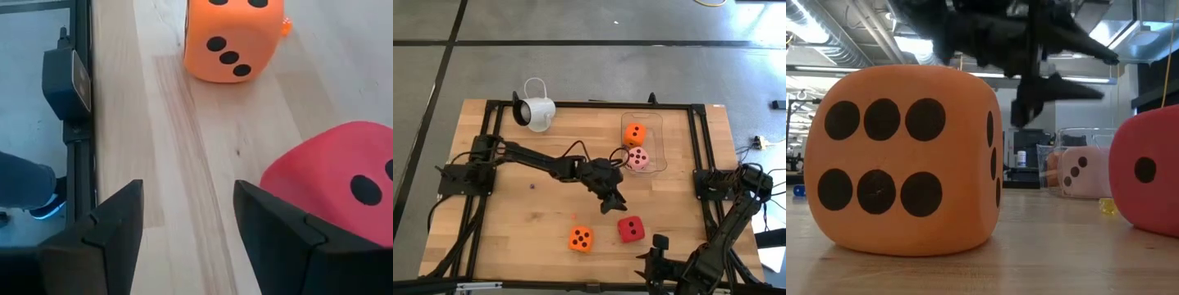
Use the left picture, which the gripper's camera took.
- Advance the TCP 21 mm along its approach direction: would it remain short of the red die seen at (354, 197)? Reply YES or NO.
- YES
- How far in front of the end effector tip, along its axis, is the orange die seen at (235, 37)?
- 14.4 cm
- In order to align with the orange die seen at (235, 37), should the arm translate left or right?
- Right
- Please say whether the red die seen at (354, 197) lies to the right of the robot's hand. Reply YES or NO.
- YES
